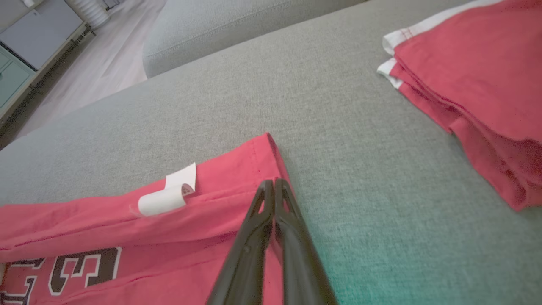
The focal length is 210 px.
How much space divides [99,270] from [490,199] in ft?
0.858

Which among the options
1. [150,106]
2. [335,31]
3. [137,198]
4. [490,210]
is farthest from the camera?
[150,106]

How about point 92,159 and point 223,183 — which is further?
point 92,159

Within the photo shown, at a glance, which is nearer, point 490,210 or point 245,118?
point 490,210

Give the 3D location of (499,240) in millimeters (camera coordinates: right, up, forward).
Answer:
(116, -36, 100)

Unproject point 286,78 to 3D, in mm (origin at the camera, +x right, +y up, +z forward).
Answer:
(16, 90, 206)

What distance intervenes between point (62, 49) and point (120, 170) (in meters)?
2.885

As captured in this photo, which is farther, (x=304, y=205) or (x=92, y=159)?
(x=92, y=159)

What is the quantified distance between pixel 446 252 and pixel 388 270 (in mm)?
31

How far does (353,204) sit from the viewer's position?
0.128m

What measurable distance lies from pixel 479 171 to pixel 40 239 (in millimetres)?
309

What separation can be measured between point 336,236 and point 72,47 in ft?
11.170

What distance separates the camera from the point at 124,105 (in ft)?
0.960

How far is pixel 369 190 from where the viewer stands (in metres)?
0.129

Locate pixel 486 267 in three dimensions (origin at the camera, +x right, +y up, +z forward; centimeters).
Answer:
(10.6, -4.8, 9.7)

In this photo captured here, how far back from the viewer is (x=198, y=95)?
0.774 feet

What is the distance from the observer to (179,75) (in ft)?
0.958

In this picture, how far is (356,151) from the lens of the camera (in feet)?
0.473

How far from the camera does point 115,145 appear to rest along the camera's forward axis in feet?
0.767

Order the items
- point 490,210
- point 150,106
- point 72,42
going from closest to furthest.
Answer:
1. point 490,210
2. point 150,106
3. point 72,42

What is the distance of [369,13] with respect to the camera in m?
0.239

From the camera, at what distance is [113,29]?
7.234 feet

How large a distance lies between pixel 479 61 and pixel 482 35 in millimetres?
25
